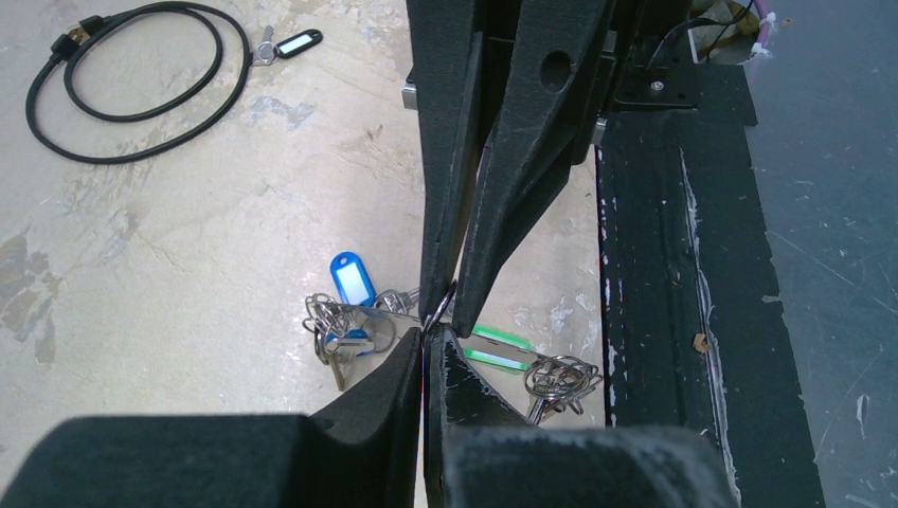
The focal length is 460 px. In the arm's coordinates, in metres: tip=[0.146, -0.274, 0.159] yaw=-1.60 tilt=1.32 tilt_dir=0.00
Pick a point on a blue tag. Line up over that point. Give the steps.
Blue tag: pixel (347, 269)
Going straight down, the gripper lands at: (431, 332)
Offset right in the picture ≈ -0.075 m
Offset up in the picture ≈ 0.089 m
Picture right, in the arm's axes = (cos(yaw), sin(yaw)) = (cos(-1.60), sin(-1.60)) = (-0.029, -1.000)
Picture up, in the arm's axes = (-sin(yaw), cos(yaw)) = (1.000, -0.029)
Move = offset right × picture right + offset up × picture up = -0.075 × (-0.029, -1.000) + 0.089 × (1.000, -0.029) = (0.091, 0.072) m
New position = tip + move = (0.146, -0.274) + (0.091, 0.072) = (0.237, -0.202) m
Distance to move = √(0.091² + 0.072²) = 0.116 m
Already lined up (within 0.02 m)? 0.116 ≥ 0.02, so no
